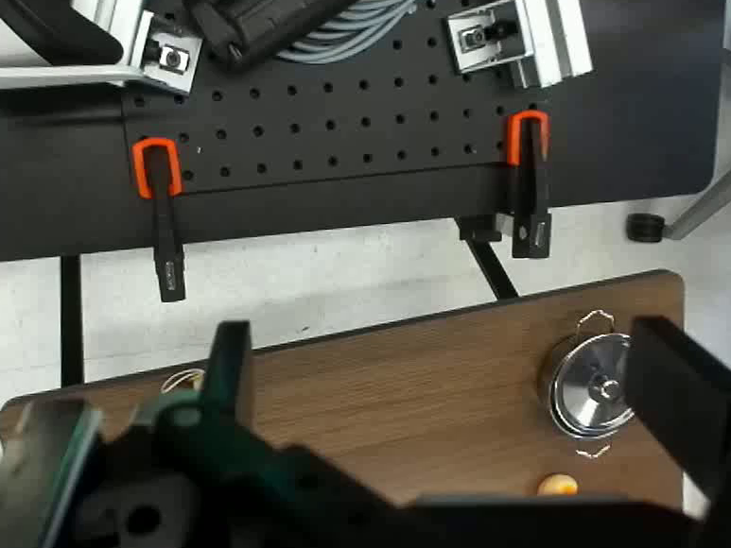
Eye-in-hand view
| the spot at (410, 138)-the spot at (673, 310) closer to camera | the spot at (410, 138) |
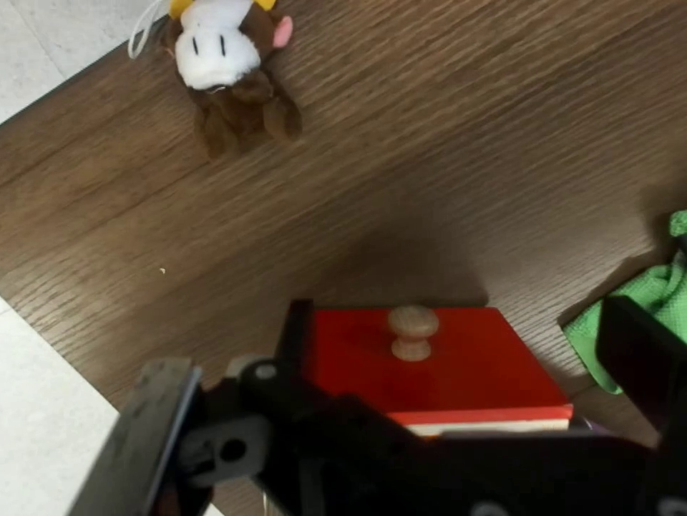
| the spot at (84, 398)-the spot at (413, 120) closer to camera | the spot at (413, 120) |
